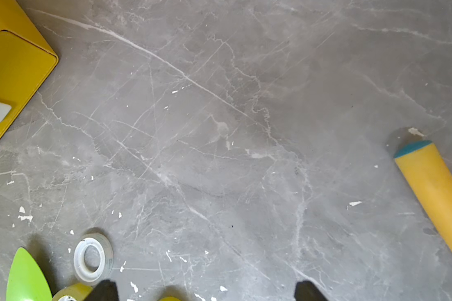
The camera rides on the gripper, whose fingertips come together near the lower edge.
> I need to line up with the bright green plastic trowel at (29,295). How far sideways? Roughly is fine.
19cm to the left
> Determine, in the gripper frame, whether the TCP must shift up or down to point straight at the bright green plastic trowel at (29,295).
down
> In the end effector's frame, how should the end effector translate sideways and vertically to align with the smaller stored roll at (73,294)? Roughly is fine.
13cm to the left, 17cm down
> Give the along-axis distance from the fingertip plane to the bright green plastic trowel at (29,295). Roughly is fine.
14cm
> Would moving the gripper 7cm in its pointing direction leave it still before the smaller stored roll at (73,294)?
yes
